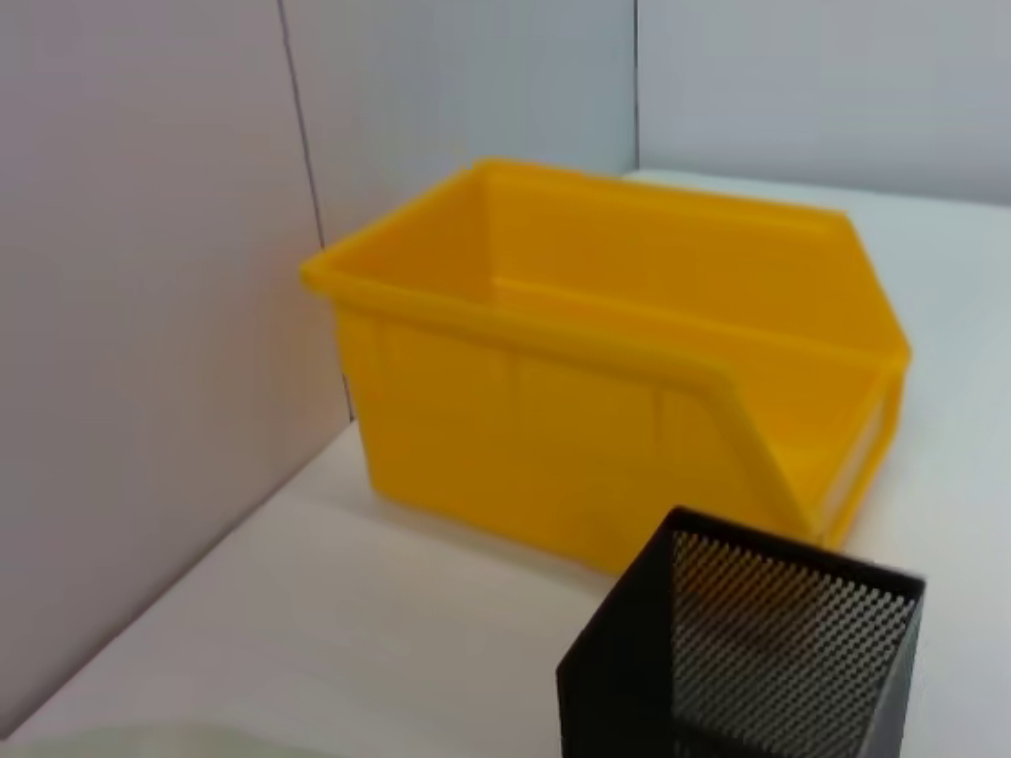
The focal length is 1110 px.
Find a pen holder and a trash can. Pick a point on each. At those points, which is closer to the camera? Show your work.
Pen holder: at (753, 671), depth ≈ 33.5 cm
Trash can: at (602, 399), depth ≈ 40.9 cm
Compare the depths: 33.5 < 40.9
Answer: pen holder
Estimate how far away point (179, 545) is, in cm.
47.2
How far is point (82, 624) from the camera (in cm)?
43.1
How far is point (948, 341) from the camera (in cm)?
62.0
